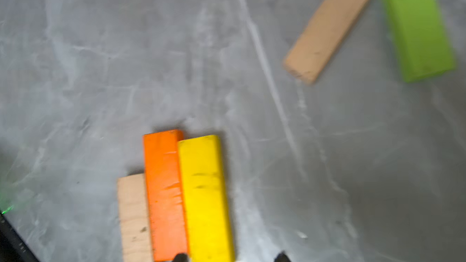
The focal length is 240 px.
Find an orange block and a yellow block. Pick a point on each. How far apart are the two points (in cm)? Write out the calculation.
Orange block: at (168, 240), depth ~ 17.3 cm
Yellow block: at (200, 161), depth ~ 17.3 cm
Offset in the image plane ~ 6.0 cm
Depth offset = 17.3 - 17.3 = 0.0 cm
Total distance = sqrt(offset in the image plane**2 + depth offset**2) = sqrt(6.0**2 + 0.0**2) = 6.0 cm
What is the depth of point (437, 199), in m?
0.15
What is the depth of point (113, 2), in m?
0.22
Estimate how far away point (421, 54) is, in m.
0.15
